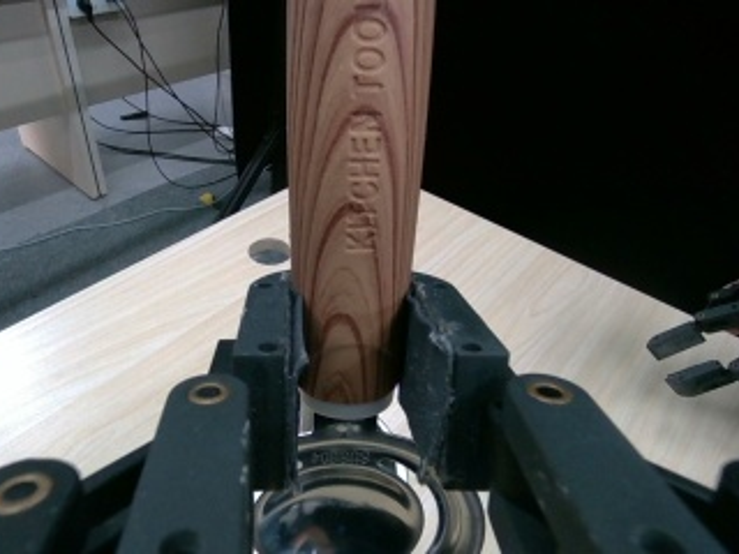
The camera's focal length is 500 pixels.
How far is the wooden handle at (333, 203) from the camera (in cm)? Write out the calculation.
Real size ≈ 2.3 cm
Endpoints: (289, 203), (416, 203)
Size in pixels = 416 - 289 = 127 px
Depth = focal length * real size / size in pixels = 500 * 2.3 / 127 = 9.1 cm
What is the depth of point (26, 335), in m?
0.454
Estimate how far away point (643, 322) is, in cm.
53.4
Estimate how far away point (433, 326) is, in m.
0.086
